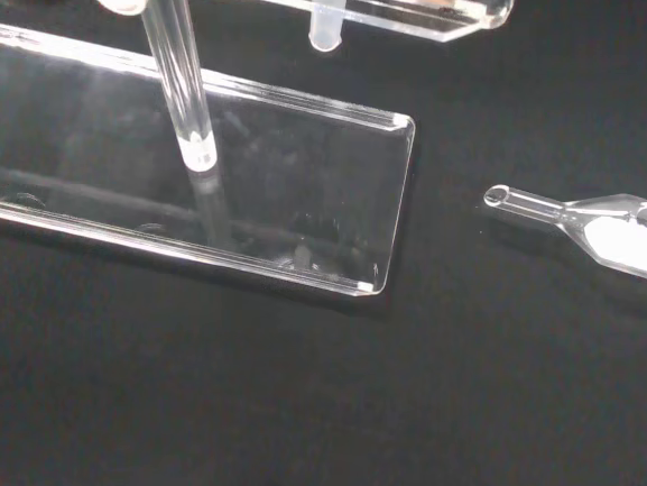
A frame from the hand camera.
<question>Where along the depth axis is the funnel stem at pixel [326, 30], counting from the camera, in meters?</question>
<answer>Roughly 0.219 meters from the viewpoint.</answer>
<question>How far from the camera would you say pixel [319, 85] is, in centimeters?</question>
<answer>35.2 centimeters or so.</answer>
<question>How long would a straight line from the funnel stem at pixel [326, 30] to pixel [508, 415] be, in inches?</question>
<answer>7.3 inches or so.</answer>
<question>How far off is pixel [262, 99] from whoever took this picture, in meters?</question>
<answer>Roughly 0.346 meters from the viewpoint.</answer>
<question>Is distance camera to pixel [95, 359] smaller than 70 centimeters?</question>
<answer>yes</answer>
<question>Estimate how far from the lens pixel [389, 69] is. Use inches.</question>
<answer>About 14.1 inches.</answer>
